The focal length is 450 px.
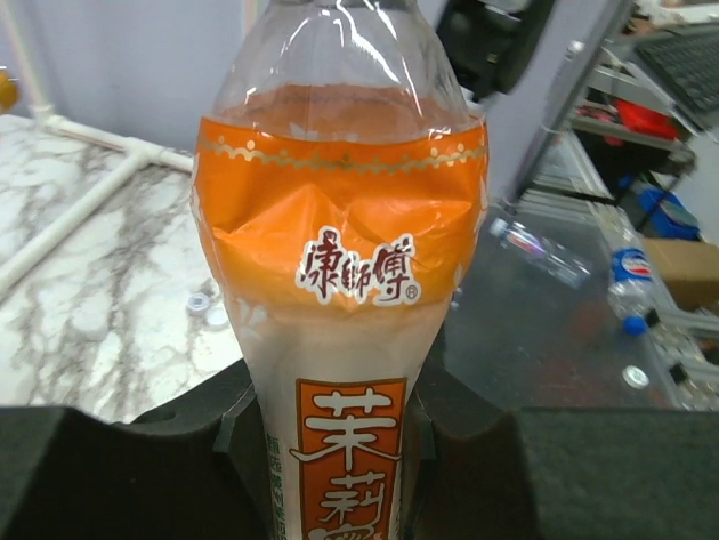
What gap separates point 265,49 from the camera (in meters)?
0.08

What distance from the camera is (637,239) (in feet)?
3.03

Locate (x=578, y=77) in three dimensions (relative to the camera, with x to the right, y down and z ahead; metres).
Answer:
(0.355, -0.313, 0.720)

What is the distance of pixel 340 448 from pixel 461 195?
52mm

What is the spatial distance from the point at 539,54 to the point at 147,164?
693mm

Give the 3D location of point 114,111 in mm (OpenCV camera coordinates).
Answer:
(-466, -302, 848)

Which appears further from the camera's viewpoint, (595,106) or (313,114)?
(595,106)

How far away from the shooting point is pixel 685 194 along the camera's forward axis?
2741 millimetres

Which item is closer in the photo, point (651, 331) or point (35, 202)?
point (35, 202)

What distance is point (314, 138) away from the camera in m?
0.07

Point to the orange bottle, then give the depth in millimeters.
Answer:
[341,258], 72 millimeters

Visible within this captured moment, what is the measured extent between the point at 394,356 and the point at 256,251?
0.101ft

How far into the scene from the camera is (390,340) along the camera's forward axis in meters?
0.08

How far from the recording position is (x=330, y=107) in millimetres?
74

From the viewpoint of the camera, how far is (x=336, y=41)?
2.95 inches

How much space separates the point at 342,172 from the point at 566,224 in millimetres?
977

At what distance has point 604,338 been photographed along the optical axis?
737mm

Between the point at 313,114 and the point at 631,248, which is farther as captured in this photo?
the point at 631,248
